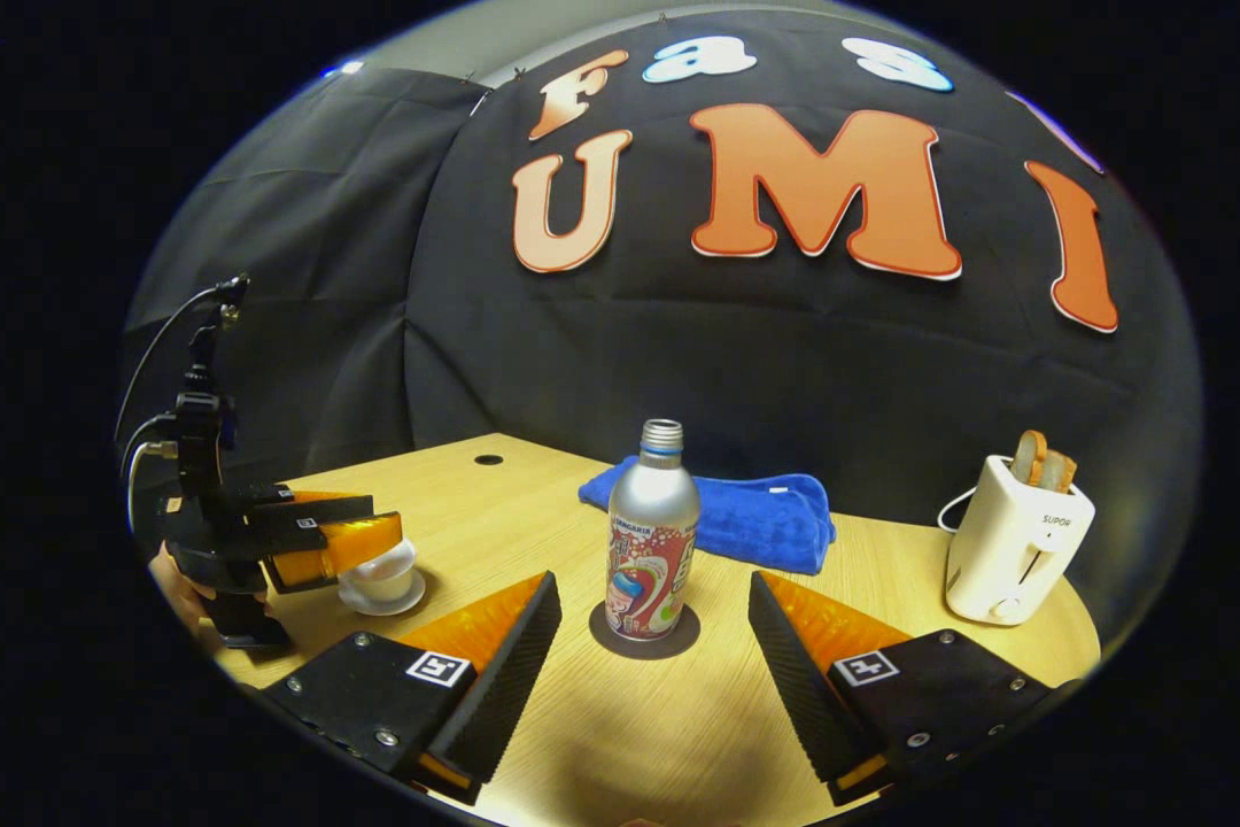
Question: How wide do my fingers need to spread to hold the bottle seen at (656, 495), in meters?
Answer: 0.052 m.

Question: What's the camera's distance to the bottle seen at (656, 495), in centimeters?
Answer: 20.9 cm.

